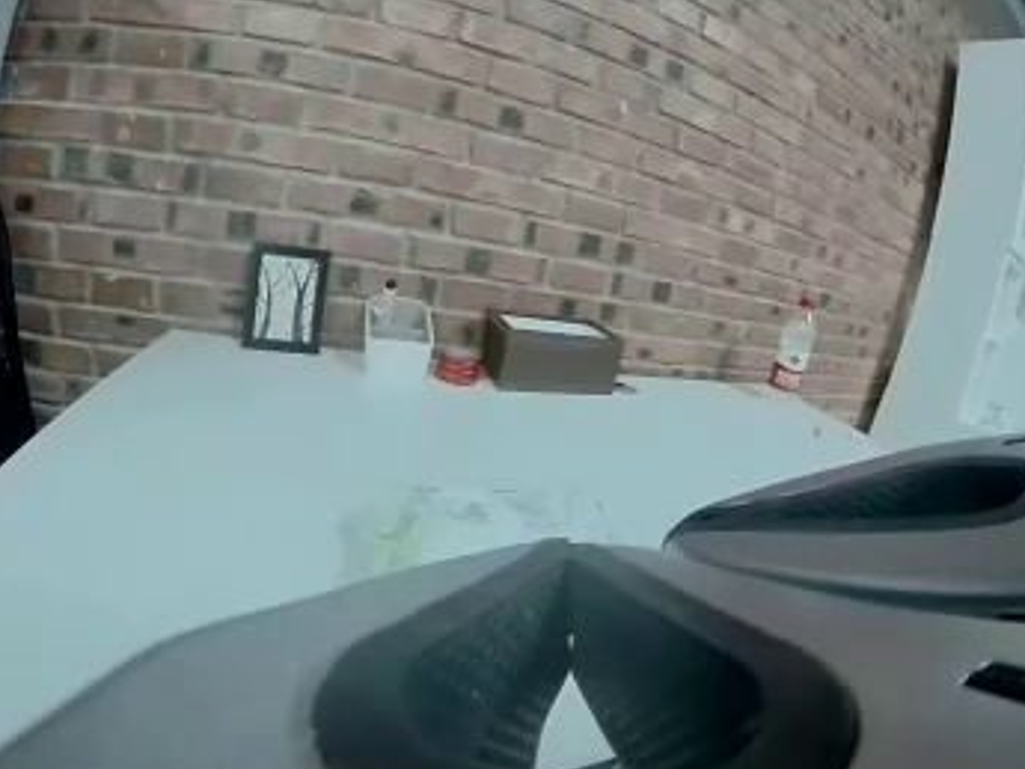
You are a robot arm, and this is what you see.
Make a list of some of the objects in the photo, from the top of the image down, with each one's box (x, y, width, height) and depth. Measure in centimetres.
1. black picture frame: [241, 243, 92, 110]; 59.4 cm
2. white container: [362, 282, 72, 107]; 65.5 cm
3. clear plastic bottle: [769, 294, 48, 98]; 83.5 cm
4. brown box: [481, 312, 143, 83]; 63.9 cm
5. red can: [434, 347, 47, 39]; 62.4 cm

